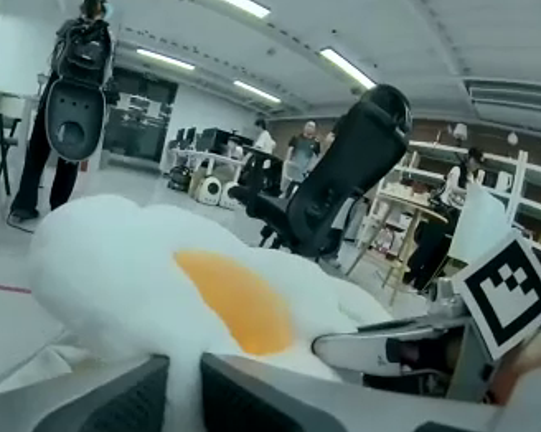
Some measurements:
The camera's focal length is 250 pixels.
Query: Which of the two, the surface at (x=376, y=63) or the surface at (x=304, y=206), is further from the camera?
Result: The surface at (x=376, y=63).
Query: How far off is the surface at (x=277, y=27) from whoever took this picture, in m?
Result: Approximately 3.42 m.
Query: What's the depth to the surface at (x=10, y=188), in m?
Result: Approximately 1.27 m.
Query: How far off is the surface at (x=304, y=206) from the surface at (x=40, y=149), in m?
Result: Approximately 1.44 m.
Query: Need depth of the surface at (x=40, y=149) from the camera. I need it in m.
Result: Approximately 0.96 m.
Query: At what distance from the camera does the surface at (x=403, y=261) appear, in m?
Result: Approximately 1.92 m.
